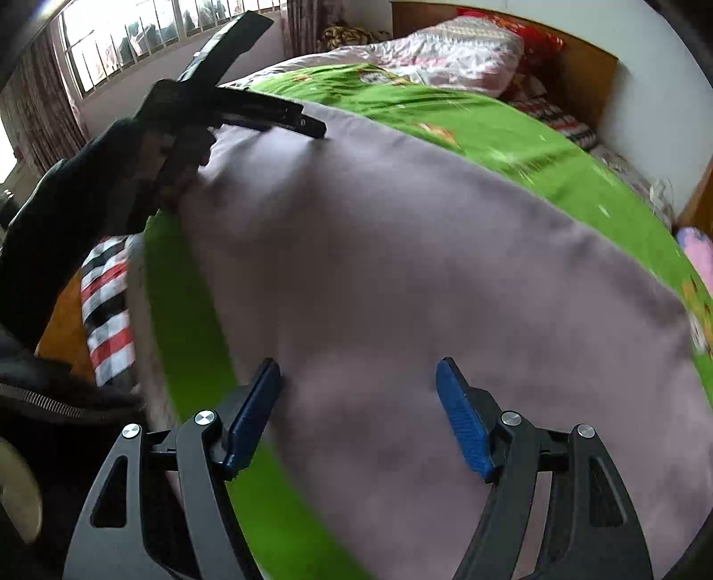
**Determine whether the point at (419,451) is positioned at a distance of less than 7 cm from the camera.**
no

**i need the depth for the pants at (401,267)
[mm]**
approximately 164 mm

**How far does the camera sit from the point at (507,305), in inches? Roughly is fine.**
approximately 6 in

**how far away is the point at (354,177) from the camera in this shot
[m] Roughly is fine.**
approximately 0.20 m

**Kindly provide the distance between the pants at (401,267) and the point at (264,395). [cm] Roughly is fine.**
approximately 11 cm

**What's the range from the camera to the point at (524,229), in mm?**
approximately 174 mm

